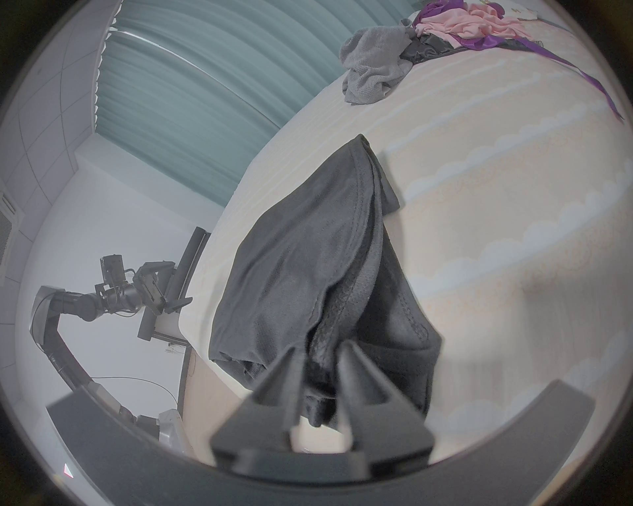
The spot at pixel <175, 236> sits 2.07 m from the camera.
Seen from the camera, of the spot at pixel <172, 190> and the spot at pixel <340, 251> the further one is the spot at pixel <172, 190>.
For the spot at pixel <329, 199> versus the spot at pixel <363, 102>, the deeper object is the spot at pixel <363, 102>.
